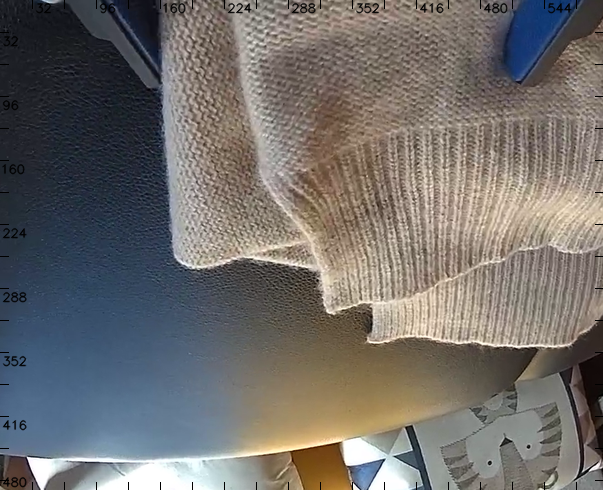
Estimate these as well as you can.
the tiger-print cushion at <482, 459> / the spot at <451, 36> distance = 747 mm.
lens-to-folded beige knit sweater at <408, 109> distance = 109 mm.
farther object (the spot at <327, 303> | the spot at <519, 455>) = The spot at <519, 455>.
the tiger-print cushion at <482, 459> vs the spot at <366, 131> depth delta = 523 mm.
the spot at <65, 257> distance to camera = 158 mm.
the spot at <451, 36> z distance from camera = 96 mm.
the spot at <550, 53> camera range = 84 mm.
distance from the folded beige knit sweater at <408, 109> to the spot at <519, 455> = 768 mm.
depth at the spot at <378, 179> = 125 mm.
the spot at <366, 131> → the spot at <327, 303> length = 73 mm.
